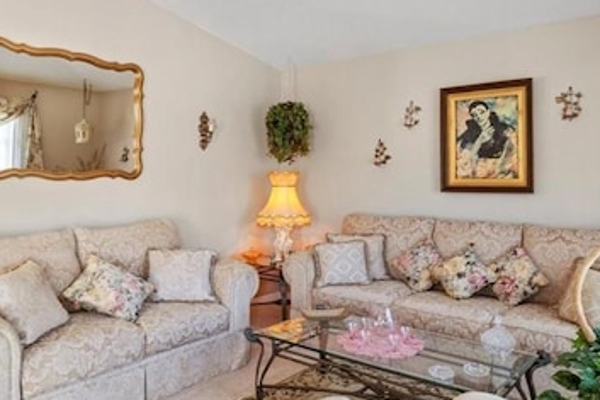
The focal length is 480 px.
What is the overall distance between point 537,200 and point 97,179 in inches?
127

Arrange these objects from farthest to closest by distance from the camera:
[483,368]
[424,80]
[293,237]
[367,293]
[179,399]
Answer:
1. [293,237]
2. [424,80]
3. [367,293]
4. [179,399]
5. [483,368]

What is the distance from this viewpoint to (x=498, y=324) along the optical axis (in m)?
2.80

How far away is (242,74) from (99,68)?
1.38 m

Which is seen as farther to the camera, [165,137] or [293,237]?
[293,237]

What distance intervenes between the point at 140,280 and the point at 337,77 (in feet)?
8.51

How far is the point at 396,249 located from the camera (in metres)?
3.80

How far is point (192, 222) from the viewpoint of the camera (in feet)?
13.2

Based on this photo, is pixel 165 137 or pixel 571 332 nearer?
pixel 571 332

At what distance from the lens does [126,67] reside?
11.4 feet

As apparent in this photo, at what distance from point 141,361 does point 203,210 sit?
1.67 meters

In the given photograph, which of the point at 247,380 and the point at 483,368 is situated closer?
the point at 483,368

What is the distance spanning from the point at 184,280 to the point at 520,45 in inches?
116

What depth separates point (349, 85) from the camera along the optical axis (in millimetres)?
4388

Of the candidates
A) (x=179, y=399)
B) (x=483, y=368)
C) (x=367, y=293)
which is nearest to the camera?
(x=483, y=368)

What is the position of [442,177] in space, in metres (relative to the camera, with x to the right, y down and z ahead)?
(1.15, -0.18, 3.88)

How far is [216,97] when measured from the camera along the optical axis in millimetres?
4166

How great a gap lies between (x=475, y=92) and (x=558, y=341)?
1931mm

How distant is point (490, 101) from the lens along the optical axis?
12.0 ft

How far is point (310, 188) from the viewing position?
4.69 metres

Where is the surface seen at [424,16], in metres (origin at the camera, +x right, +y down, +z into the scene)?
(0.91, -1.36, 3.50)

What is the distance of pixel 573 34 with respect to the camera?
3335 millimetres

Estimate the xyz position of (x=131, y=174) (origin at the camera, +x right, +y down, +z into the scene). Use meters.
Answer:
(-1.28, -0.20, 3.58)
